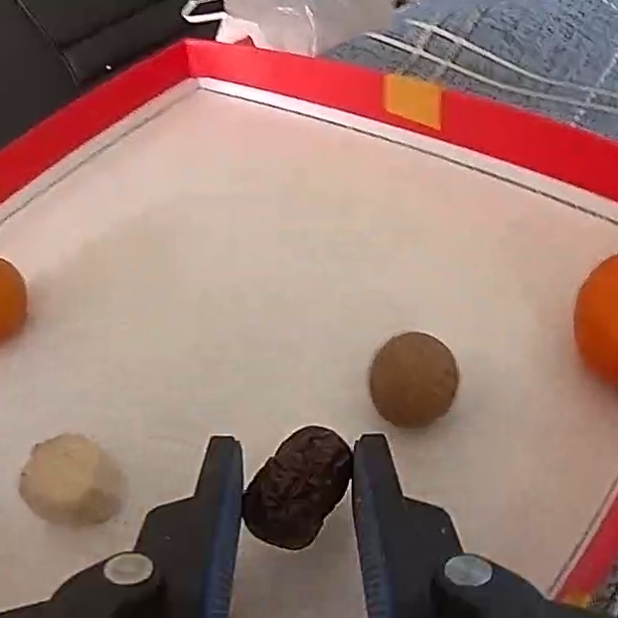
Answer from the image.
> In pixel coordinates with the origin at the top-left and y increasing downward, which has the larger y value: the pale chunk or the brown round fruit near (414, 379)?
The pale chunk.
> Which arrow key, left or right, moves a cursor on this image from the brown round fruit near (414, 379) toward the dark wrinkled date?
Left.
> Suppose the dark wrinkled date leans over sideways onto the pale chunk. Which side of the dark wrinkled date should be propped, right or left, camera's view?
Left.
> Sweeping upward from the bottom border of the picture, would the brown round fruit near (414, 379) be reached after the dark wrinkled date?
Yes.
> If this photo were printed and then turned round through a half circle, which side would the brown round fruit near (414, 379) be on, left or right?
Left.
